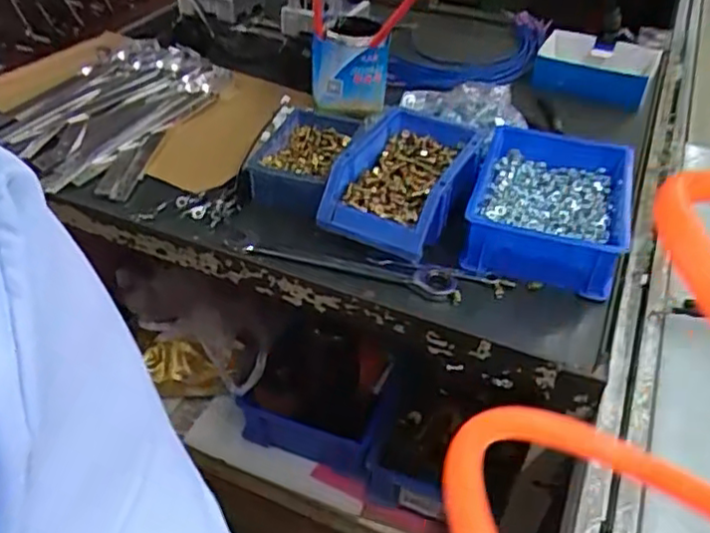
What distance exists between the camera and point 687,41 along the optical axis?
3.467 feet

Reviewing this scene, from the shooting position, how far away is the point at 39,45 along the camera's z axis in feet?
8.099

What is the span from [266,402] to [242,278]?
12.69 inches

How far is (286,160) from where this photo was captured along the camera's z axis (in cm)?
75.1

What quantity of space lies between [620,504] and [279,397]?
1.730 feet

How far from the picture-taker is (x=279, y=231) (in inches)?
27.39

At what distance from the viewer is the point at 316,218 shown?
682 mm

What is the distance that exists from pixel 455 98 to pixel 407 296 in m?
0.358

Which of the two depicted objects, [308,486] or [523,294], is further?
[308,486]

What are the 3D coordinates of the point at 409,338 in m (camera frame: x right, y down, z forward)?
(0.050, 0.066, 0.610)

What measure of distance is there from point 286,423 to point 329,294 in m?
0.360

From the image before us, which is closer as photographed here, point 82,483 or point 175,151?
point 82,483

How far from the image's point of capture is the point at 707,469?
511mm

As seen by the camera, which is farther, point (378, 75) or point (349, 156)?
point (378, 75)

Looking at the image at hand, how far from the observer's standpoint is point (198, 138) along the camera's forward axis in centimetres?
116.5

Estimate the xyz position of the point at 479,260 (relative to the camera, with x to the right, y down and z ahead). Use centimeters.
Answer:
(11.9, -0.6, 63.7)

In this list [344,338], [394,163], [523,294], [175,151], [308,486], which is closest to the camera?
[523,294]

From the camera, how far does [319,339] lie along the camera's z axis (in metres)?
0.831

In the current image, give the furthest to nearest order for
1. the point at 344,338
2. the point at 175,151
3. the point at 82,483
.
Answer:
the point at 175,151
the point at 344,338
the point at 82,483

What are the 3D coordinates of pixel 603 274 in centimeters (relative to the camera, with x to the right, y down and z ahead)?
(22.6, 0.7, 60.8)

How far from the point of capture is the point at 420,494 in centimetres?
88.1

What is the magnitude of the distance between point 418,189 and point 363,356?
23.7 cm

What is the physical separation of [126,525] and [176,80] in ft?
2.668
